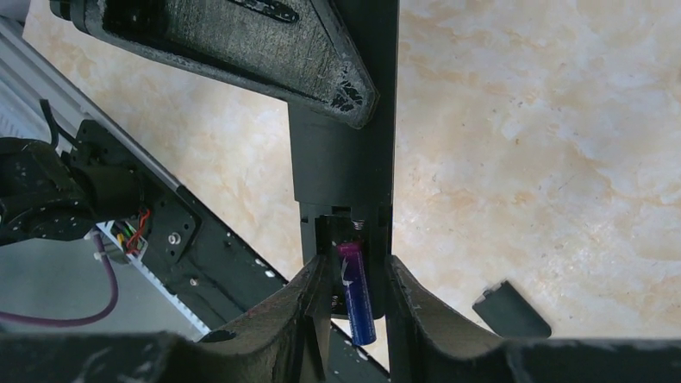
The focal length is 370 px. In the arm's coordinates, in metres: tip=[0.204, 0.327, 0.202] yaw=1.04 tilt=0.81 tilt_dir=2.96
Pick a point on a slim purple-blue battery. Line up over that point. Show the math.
Slim purple-blue battery: at (348, 249)
Where the gripper would land: (355, 260)
Error right in the image ≈ -0.003 m
Error up in the image ≈ 0.004 m
Image right, in the arm's axes = (cos(yaw), sin(yaw)) = (cos(1.04), sin(1.04)) = (0.506, 0.862)
Image up, in the arm's axes = (-sin(yaw), cos(yaw)) = (-0.862, 0.506)
Move = error right · image right + error up · image up = -0.003 · (0.506, 0.862) + 0.004 · (-0.862, 0.506) = (-0.005, -0.001) m
New position = tip + move = (0.204, 0.327) + (-0.005, -0.001) = (0.199, 0.326) m
Length of the move = √((-0.005)² + (-0.001)²) = 0.005 m
Lined up already (within 0.02 m)? 0.005 < 0.02, so yes
